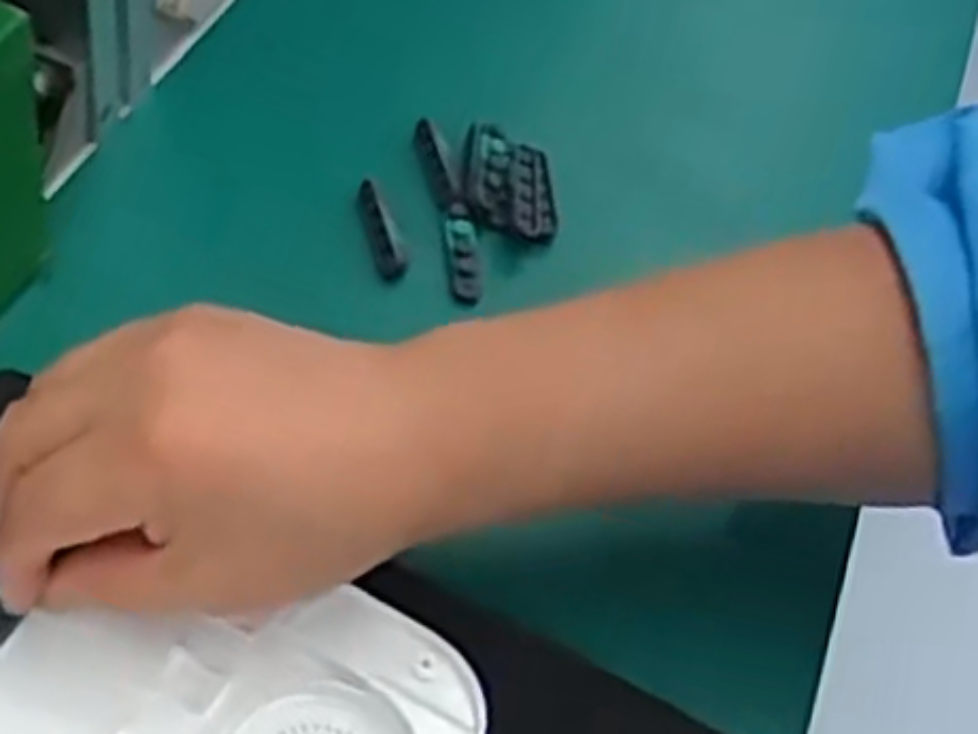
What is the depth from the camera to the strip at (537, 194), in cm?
49.6
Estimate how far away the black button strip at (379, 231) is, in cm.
48.0
